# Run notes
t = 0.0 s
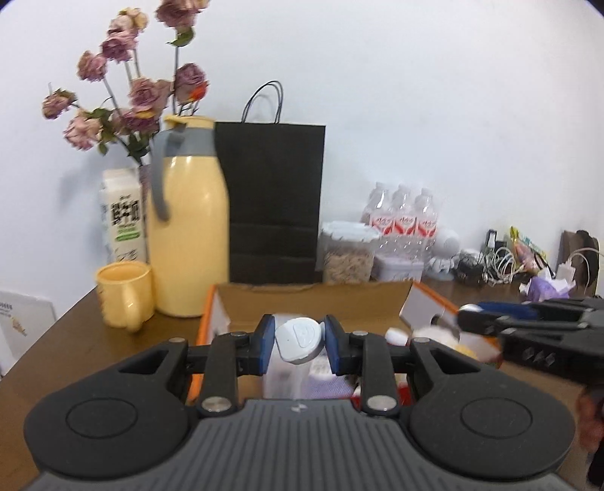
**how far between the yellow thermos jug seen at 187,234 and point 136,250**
17.5 cm

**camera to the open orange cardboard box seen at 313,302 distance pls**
42.4 cm

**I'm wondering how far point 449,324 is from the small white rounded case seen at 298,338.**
30.9 cm

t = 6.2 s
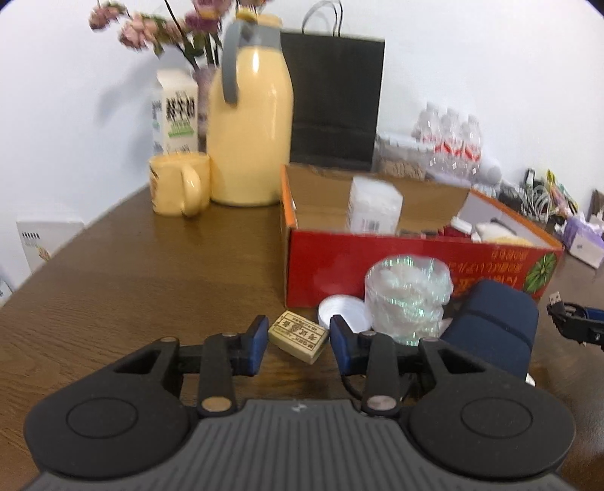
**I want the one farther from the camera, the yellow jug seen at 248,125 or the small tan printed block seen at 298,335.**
The yellow jug

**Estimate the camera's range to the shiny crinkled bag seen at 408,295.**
15.9 cm

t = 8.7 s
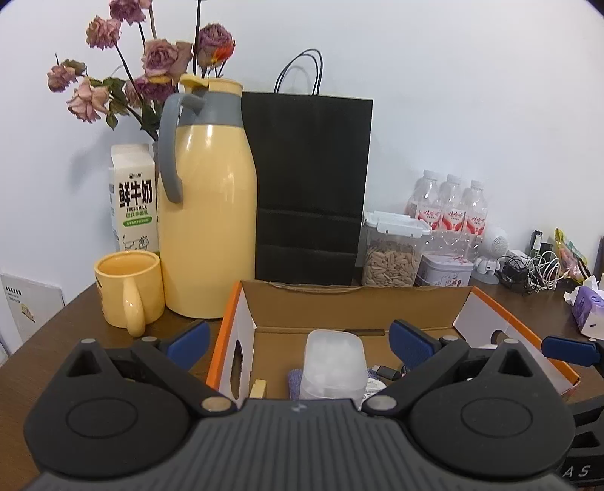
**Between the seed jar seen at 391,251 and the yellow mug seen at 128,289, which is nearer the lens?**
The yellow mug

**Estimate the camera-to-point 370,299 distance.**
34.1 cm

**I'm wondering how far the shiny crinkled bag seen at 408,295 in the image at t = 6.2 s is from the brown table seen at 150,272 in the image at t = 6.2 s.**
23.1 cm

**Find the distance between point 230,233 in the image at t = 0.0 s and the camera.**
54.3 cm

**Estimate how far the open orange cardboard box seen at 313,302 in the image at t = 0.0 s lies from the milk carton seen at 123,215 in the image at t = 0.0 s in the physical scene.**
37.4 cm

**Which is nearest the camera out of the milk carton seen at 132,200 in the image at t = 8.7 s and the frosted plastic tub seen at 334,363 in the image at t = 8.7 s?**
The frosted plastic tub

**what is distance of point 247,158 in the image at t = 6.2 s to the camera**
39.6 cm

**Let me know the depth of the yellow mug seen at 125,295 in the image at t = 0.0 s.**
33.1 cm

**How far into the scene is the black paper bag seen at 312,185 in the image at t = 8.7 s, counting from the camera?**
45.3 cm

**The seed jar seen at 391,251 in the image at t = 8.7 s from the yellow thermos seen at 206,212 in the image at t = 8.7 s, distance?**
30.9 cm

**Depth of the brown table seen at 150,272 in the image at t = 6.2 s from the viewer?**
25.0 cm

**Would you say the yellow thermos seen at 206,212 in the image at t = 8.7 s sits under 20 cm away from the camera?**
Nope

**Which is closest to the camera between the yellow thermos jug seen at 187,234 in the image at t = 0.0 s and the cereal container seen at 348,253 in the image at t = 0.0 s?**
The yellow thermos jug

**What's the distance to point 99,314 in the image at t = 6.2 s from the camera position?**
18.9 cm

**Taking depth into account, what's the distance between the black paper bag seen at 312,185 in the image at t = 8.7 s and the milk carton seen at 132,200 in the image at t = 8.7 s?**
29.4 cm

